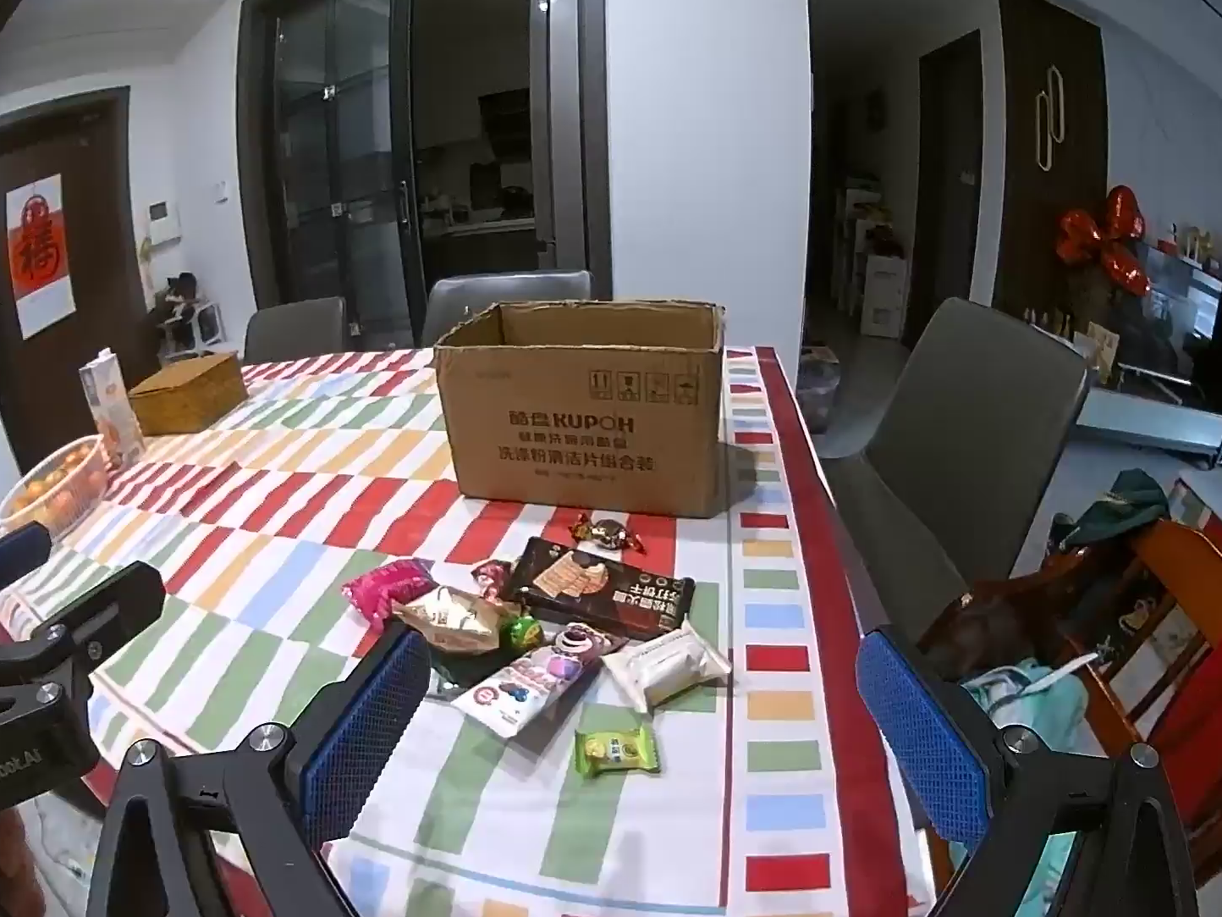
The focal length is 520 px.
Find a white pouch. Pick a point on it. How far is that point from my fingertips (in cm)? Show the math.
Where the fingertips would meet: at (648, 615), depth ≈ 12.9 cm
White pouch: at (670, 664), depth ≈ 28.2 cm
Ahead = object depth − fingertip depth = 28.2 − 12.9 = 15.3 cm
Right of the fingertips ≈ 1.4 cm
Down from the fingertips ≈ 7.3 cm
Straight-line distance = √(ahead² + right² + down²) = √(15.3² + 1.4² + 7.3²) = 17.0 cm
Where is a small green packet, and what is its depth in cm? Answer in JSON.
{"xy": [619, 753], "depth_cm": 24.3}
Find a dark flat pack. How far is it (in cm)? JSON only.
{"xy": [602, 588], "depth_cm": 34.2}
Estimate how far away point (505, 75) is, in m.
2.853
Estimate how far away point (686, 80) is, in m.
1.189
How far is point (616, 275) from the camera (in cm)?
153.9
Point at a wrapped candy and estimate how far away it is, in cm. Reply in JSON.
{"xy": [611, 533], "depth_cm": 40.7}
